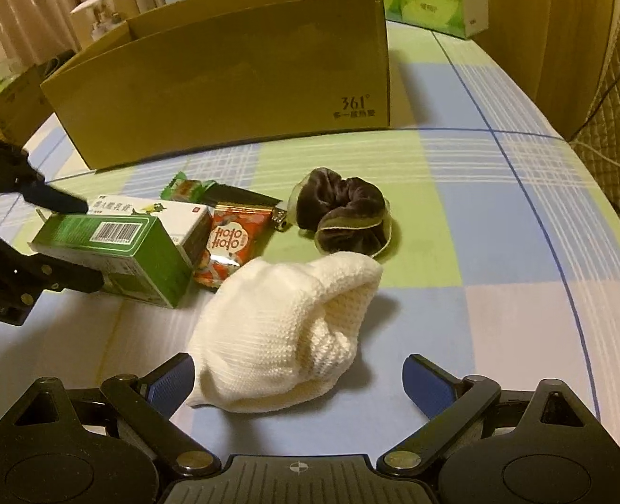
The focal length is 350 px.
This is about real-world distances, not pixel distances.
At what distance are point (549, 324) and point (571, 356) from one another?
0.024 m

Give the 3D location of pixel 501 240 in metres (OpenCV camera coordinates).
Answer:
(0.129, -0.009, 0.214)

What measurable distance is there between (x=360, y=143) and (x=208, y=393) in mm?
238

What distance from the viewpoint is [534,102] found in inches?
26.99

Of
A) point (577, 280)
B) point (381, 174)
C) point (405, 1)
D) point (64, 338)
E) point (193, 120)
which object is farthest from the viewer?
point (405, 1)

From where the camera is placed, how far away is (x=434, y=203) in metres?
0.244

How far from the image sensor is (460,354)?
0.170m

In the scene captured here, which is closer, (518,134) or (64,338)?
(64,338)

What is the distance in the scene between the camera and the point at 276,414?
16.3 centimetres

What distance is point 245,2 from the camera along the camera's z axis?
1.233 ft

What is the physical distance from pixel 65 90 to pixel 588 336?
1.529ft

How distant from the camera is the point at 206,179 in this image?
301mm

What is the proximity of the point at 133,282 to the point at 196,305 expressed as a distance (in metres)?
0.043

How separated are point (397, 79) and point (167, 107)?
0.259 m

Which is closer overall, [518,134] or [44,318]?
[44,318]

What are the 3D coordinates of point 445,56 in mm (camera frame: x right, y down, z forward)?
(191, -278, 419)

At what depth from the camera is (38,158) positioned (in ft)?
1.384

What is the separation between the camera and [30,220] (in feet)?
1.048

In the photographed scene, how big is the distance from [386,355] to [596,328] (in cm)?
13.7

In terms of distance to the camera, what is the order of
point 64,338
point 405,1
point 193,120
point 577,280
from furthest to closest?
1. point 405,1
2. point 193,120
3. point 64,338
4. point 577,280

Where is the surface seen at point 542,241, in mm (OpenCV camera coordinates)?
(162, -9, 208)

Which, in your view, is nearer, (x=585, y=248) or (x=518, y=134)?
(x=585, y=248)

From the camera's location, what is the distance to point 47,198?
196 millimetres
